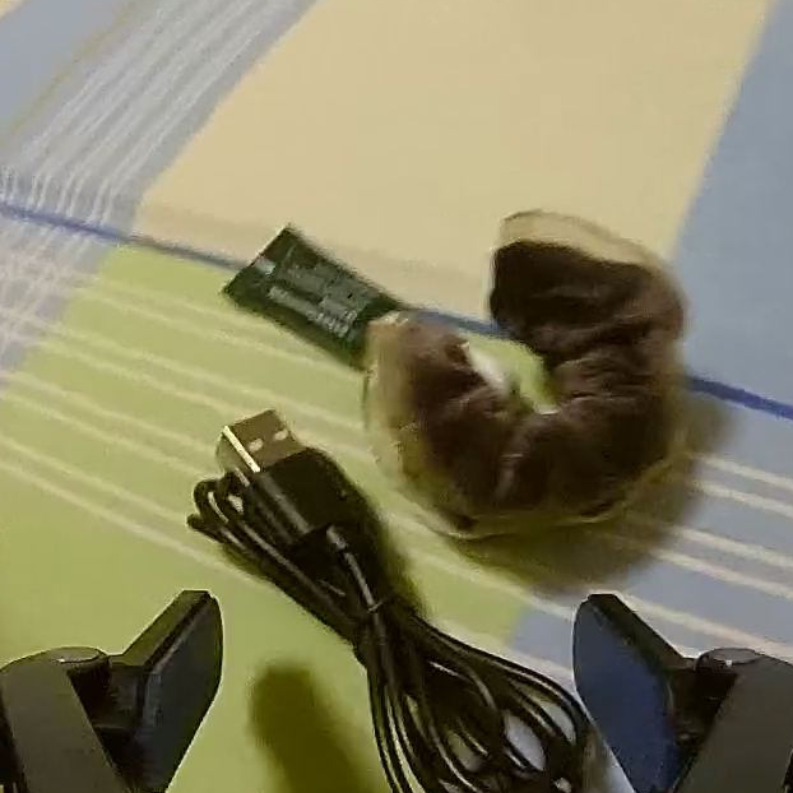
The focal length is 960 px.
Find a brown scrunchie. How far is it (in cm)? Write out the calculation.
Pixel: (494, 460)
Edge pixels: (408, 485), (670, 278)
Apparent span = √((670 − 408)² + (485 − 278)²) = 334 px
Actual span ≈ 6.0 cm
Depth = focal length × actual span / apparent span = 960 × 6.0 / 334 = 17.2 cm
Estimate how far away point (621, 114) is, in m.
0.247
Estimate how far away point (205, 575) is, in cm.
19.6
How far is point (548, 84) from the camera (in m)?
0.259
